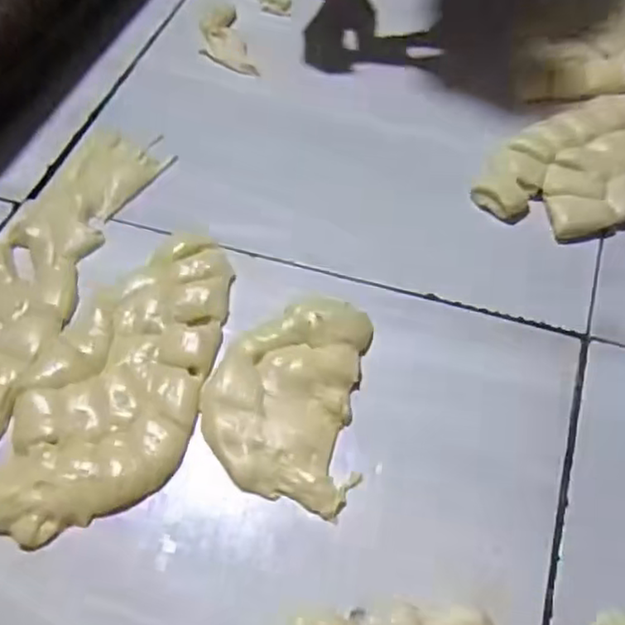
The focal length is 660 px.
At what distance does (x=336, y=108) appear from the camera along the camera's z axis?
2.161 ft

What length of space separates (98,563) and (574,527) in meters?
0.305

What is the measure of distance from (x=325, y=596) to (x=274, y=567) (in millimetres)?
37

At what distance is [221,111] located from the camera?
0.665 metres

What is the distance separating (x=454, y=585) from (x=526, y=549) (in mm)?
52

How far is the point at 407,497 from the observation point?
43.9cm

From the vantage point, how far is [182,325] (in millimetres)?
508

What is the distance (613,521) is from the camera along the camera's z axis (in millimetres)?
419

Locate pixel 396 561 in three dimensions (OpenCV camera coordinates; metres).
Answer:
(0.053, 0.159, 0.420)

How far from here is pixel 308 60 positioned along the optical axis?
0.709 m

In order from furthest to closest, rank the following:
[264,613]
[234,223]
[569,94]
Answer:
[569,94]
[234,223]
[264,613]

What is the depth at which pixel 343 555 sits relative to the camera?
0.419m

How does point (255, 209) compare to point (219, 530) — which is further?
point (255, 209)

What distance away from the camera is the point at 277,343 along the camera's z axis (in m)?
0.493

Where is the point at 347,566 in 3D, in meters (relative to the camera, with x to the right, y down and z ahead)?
(0.022, 0.161, 0.416)

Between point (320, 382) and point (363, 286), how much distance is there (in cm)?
9.1

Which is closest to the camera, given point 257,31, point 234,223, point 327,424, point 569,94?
point 327,424

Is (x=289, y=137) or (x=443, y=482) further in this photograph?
(x=289, y=137)

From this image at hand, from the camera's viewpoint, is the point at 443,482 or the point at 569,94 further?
the point at 569,94

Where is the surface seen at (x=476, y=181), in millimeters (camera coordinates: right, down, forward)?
(144, -115, 583)

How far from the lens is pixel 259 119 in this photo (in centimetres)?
65.5

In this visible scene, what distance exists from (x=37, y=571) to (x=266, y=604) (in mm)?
148

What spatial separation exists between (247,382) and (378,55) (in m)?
0.423
